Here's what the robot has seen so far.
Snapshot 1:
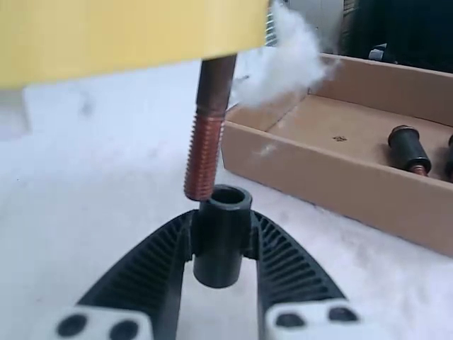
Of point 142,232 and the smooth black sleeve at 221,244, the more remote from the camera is point 142,232.
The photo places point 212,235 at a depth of 116 millimetres.
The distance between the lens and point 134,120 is 309 millimetres.
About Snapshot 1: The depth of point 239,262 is 125 millimetres.
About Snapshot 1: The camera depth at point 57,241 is 193 millimetres.
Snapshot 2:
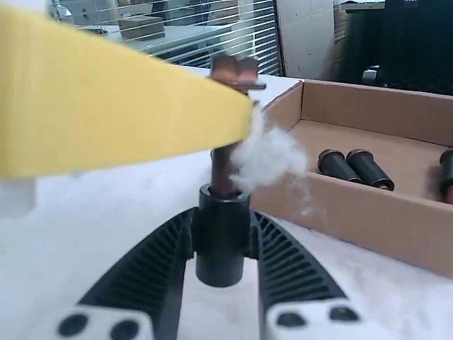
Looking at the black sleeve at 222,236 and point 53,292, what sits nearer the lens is the black sleeve at 222,236.
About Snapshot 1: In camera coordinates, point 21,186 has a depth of 237 millimetres.
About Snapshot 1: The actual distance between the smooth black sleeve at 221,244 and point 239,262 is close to 14 millimetres.
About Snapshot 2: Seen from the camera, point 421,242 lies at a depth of 157 millimetres.
